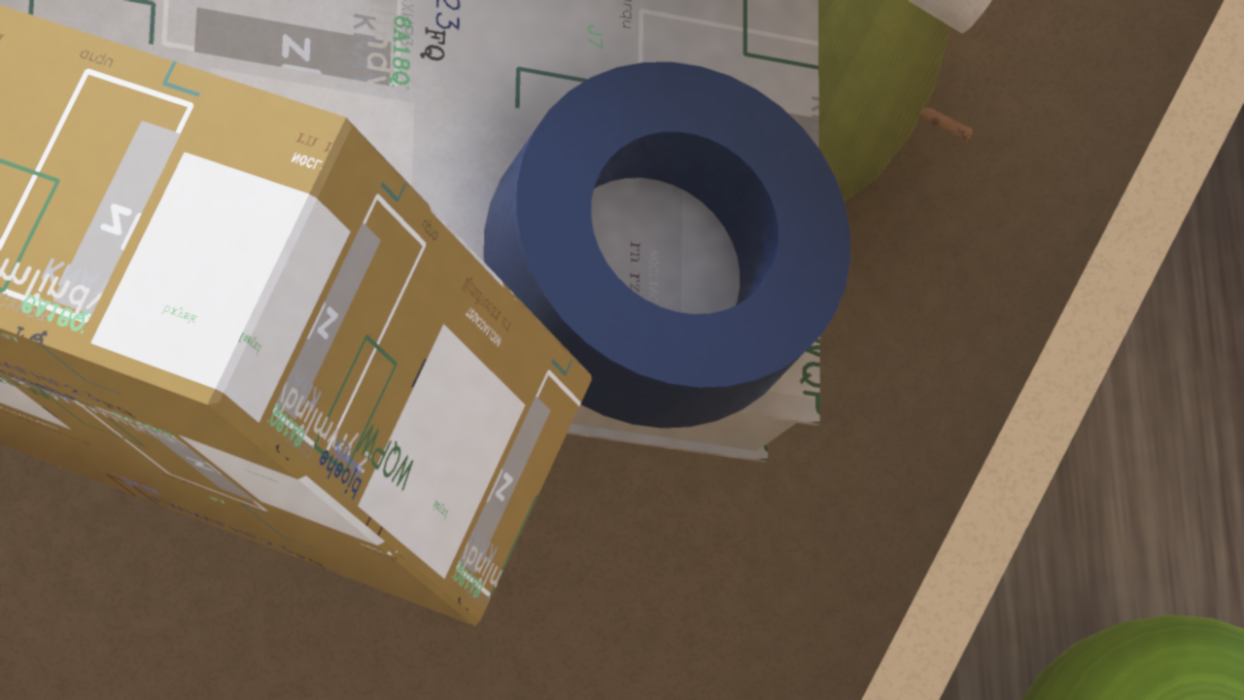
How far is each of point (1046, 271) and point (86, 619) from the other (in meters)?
0.198

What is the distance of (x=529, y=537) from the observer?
0.771 m

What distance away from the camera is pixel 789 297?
26.17 inches

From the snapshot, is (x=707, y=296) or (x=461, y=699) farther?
(x=461, y=699)

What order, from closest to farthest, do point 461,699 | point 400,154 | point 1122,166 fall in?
point 400,154, point 461,699, point 1122,166

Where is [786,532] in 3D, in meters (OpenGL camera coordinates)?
(0.031, -0.034, -0.776)

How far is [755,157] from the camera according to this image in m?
0.672

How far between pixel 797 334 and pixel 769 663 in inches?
4.72

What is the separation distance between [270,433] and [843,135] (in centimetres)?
27.4

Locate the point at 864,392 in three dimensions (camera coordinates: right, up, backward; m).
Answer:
(0.047, -0.008, -0.788)

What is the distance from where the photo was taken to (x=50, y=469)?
2.520 ft

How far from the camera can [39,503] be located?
76.5 centimetres

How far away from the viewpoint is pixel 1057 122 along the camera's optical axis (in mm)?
813

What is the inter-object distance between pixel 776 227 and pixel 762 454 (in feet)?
0.170

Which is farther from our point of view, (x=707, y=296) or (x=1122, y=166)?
(x=1122, y=166)

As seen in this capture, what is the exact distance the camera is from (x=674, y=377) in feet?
2.142

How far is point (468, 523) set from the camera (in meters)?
0.544

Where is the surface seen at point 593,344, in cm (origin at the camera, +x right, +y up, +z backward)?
(-0.5, 0.1, -65.1)

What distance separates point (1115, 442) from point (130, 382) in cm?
34.1

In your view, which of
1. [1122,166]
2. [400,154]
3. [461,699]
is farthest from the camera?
[1122,166]

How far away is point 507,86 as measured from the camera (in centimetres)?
68.4
